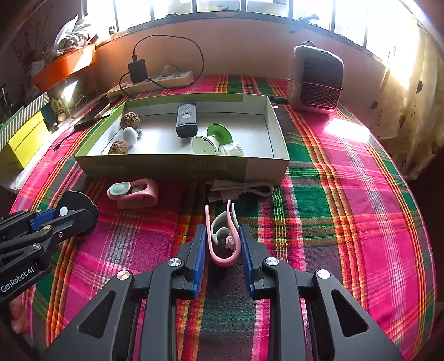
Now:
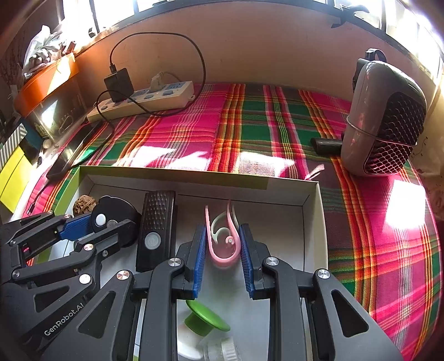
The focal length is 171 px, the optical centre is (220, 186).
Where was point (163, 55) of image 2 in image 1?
[170, 54]
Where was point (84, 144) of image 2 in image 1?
[109, 107]
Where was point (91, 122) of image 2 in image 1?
[110, 97]
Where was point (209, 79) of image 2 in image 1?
[202, 72]
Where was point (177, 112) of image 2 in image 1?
[182, 88]
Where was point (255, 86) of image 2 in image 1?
[235, 76]
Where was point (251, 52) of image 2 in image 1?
[233, 53]
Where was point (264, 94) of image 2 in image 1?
[241, 80]
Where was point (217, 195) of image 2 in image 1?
[216, 109]
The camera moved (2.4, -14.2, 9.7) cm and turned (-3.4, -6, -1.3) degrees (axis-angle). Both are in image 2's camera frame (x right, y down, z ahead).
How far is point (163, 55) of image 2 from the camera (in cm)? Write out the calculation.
In image 1: (170, 54)
Lens distortion: too large to triangulate
Depth by eye ≈ 28.8 cm
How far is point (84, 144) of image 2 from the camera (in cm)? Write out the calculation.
In image 1: (109, 107)
Lens distortion: too large to triangulate
Depth by eye ≈ 24.0 cm
